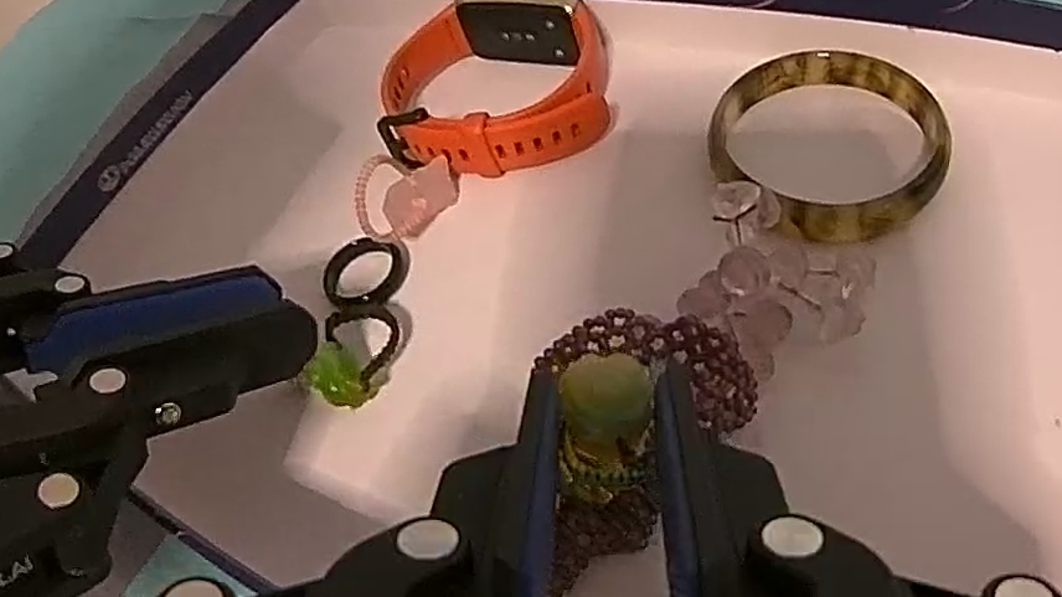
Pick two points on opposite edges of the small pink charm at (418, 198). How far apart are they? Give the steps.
True size ≈ 2.1 cm
Edge pixels: (389, 225), (450, 171)
Size in pixels = sqrt((450 - 389)^2 + (225 - 171)^2) = 81 px
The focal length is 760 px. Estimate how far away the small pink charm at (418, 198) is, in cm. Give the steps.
Depth = focal length * true size / size in pixels = 760 * 2.1 / 81 = 19.7 cm
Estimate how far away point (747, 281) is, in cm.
14.7
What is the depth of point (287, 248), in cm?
20.2
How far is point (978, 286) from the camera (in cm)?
15.5
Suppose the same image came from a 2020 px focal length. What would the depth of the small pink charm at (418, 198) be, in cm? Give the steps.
Depth = focal length * true size / size in pixels = 2020 * 2.1 / 81 = 52.4 cm
